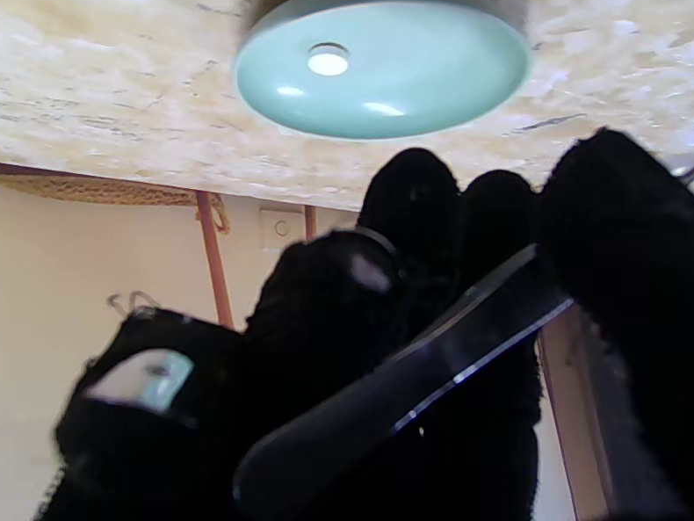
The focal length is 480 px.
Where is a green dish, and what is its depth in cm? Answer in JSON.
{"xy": [386, 56], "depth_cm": 16.8}
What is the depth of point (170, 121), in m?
0.253
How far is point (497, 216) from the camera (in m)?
0.101
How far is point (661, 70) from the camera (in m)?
0.201
